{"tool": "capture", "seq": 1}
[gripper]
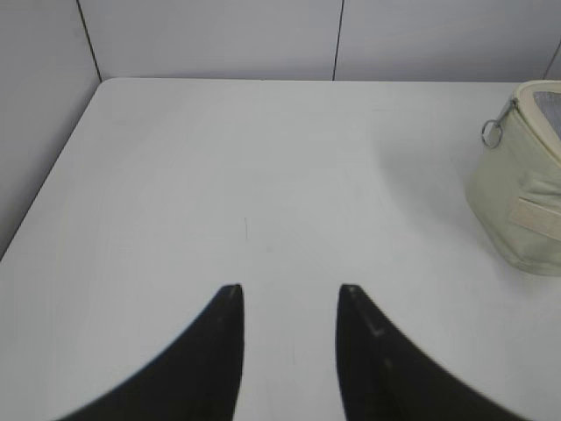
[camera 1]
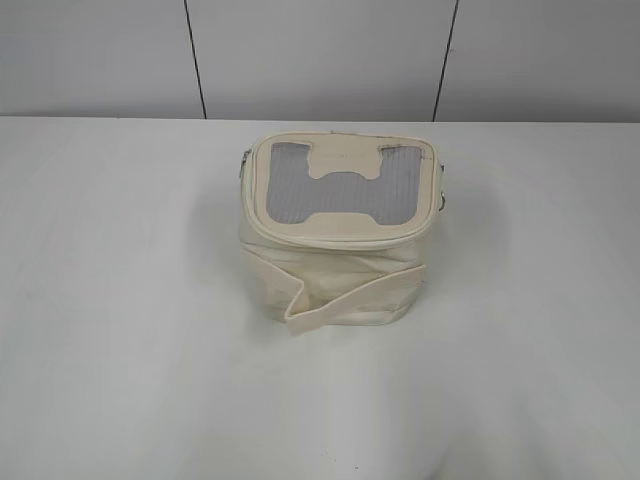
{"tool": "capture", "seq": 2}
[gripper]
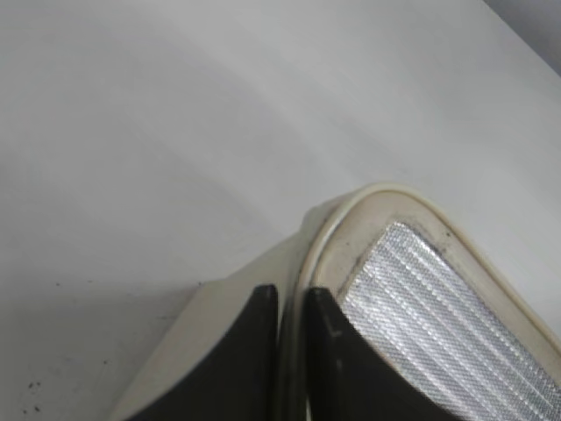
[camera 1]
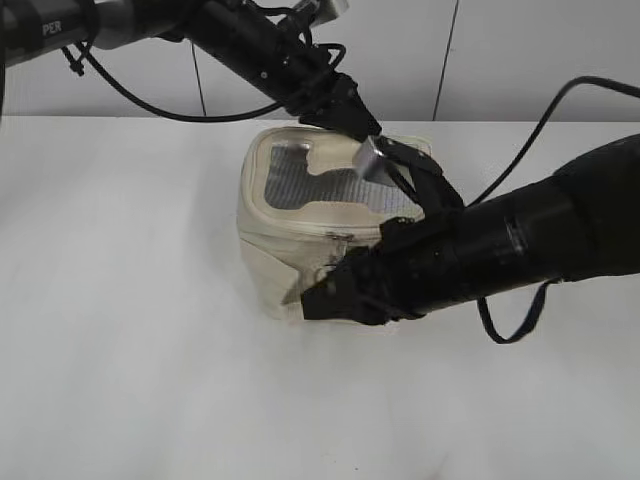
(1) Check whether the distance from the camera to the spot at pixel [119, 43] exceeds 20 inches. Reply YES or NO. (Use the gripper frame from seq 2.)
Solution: NO
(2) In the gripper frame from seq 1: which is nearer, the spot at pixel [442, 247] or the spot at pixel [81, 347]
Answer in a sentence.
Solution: The nearer to the camera, of the spot at pixel [442, 247] and the spot at pixel [81, 347], is the spot at pixel [81, 347].
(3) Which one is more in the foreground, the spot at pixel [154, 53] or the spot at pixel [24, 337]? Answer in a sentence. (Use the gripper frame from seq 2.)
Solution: Between the spot at pixel [154, 53] and the spot at pixel [24, 337], the lens is nearest to the spot at pixel [24, 337].
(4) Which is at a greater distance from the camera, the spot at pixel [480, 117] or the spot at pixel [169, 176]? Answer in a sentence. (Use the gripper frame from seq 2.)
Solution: Looking at the spot at pixel [480, 117] and the spot at pixel [169, 176], the one further back is the spot at pixel [480, 117].
